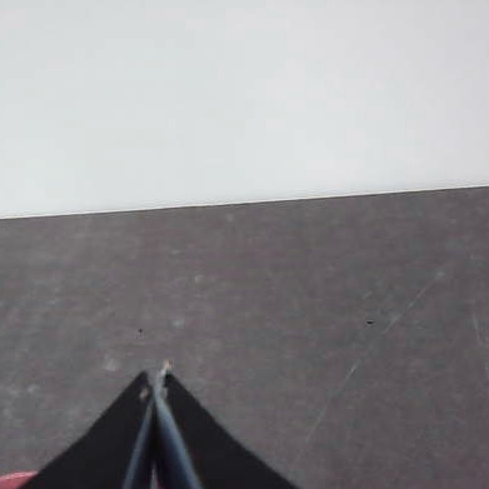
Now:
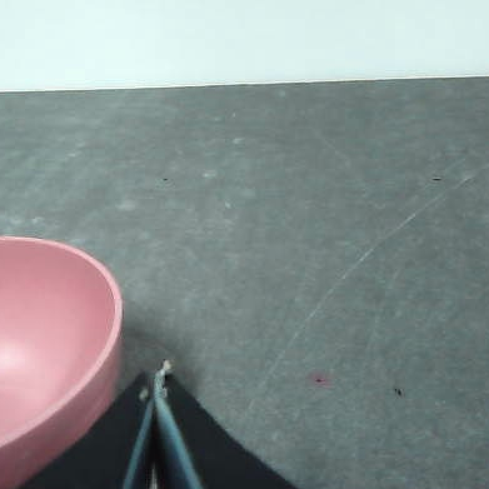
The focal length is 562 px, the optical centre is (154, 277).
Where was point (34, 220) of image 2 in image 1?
[30, 389]
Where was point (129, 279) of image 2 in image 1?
hidden
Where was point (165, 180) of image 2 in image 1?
[141, 332]
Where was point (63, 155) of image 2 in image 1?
[43, 304]
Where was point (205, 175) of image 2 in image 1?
[175, 324]
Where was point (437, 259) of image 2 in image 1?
[378, 417]
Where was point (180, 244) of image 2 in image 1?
hidden
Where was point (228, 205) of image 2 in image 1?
[200, 361]
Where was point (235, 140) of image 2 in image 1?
[196, 279]
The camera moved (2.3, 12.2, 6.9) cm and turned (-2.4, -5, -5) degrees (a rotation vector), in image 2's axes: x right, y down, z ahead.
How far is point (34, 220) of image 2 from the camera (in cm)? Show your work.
Match in image 1: (30, 389)
Lens distortion: small
Without the rotation = (30, 389) rotated by (2.4, 5, 5) degrees = (73, 354)
Parallax in y = 354 - 220 = 134 px
Pixels from centre = 354 - 277 = 77 px
Depth = (focal length · move down - pixels from centre · move ahead) / parallax = (562 · 12.2 - 77 · 6.9) / 134 = (6856.4 - 531.3) / 134 = 6325.1 / 134 = 47.2 cm
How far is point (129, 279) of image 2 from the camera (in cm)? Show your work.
Match in image 1: hidden, so can't triangulate
Depth by eye ≈ 38.5 cm
